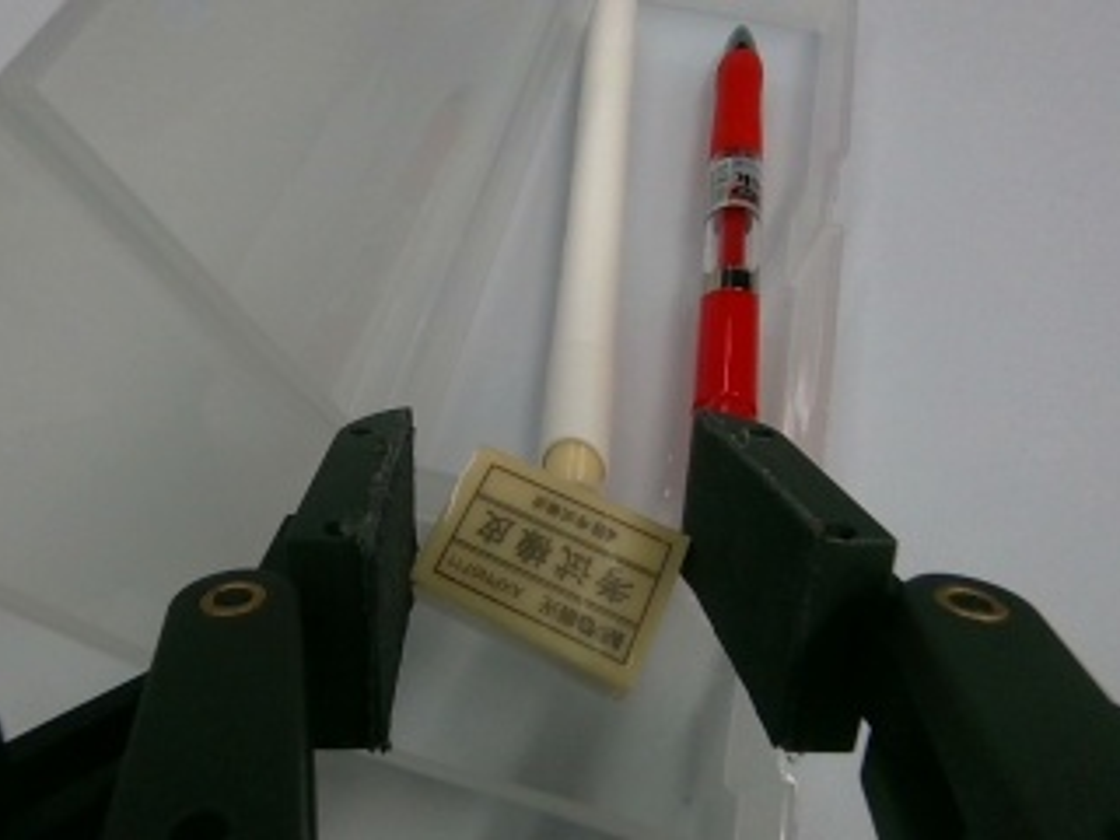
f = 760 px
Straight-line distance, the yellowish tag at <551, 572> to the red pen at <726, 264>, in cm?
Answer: Estimated: 8.8 cm.
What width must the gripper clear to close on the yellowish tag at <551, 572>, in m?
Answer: 0.021 m, roughly.
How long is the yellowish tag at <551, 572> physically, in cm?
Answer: It's 2.9 cm long.
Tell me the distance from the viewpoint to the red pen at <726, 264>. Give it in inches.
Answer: I'd estimate 6.1 in.
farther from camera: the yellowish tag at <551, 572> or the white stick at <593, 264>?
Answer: The white stick is more distant.
